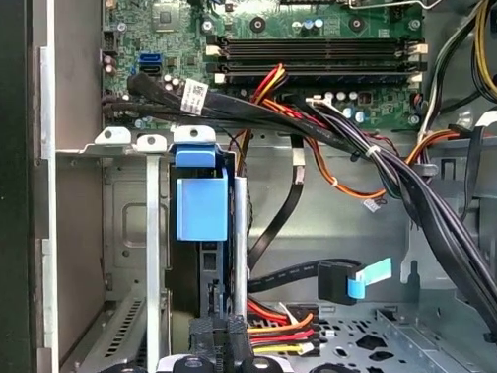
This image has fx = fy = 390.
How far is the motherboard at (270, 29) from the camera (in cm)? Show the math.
Physical span ≈ 24.2 cm
Endpoints: (104, 28), (421, 31)
Span in the image = sqrt((421 - 104)^2 + (31 - 28)^2) = 317 px
Depth = focal length * physical span / span in the image = 390 * 24.2 / 317 = 29.8 cm
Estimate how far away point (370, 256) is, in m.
0.317
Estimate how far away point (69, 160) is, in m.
0.239
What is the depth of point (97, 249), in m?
0.298
